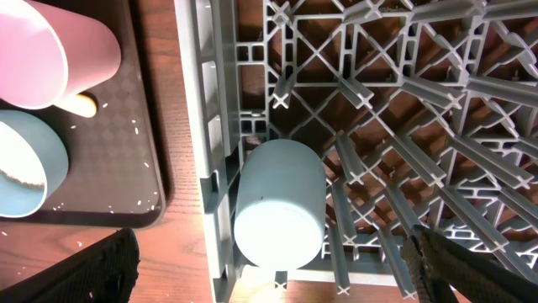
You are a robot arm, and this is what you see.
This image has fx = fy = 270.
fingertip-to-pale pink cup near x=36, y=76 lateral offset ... 18 centimetres left
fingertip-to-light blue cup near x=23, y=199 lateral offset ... 28 centimetres left
